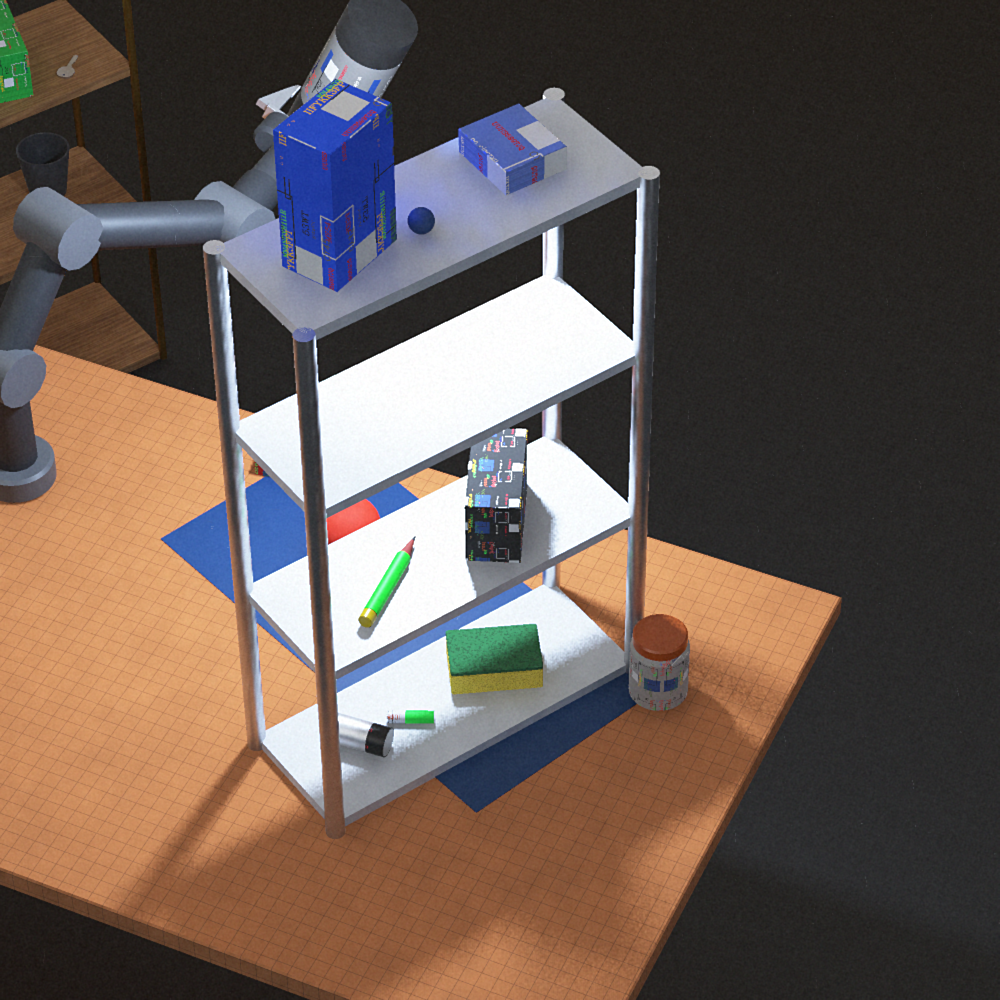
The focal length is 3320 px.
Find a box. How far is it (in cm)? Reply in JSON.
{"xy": [512, 149], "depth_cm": 312.4}
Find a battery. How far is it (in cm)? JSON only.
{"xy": [411, 716], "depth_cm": 354.5}
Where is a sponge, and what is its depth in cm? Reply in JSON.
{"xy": [494, 658], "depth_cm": 357.3}
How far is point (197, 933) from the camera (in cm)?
337.0
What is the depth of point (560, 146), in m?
3.127
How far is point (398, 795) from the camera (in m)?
3.496
